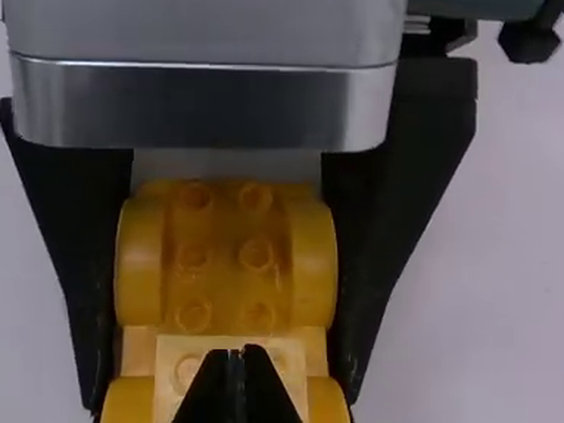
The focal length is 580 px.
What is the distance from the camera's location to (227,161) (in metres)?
0.179

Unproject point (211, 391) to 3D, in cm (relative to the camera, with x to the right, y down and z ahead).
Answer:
(-0.9, 2.3, 7.7)

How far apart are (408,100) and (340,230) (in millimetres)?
39

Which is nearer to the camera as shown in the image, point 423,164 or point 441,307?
point 423,164

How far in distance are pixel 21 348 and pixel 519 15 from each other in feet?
0.476

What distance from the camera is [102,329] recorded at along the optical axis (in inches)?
5.25

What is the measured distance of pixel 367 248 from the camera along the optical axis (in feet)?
0.439

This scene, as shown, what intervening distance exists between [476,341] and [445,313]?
0.037 ft

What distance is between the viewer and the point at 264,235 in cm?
14.3

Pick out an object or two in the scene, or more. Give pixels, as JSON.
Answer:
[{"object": "pale block", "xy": [277, 357]}]

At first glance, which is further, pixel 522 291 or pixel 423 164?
pixel 522 291

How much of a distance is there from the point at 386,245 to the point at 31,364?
0.330ft

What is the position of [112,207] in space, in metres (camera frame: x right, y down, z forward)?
(-0.038, -0.001, 0.128)

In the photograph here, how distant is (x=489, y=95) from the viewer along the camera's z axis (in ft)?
0.695

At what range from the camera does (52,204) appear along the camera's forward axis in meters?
0.121

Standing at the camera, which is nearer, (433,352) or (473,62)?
(473,62)

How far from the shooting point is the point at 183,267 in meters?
0.138

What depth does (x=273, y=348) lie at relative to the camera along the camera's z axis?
130mm
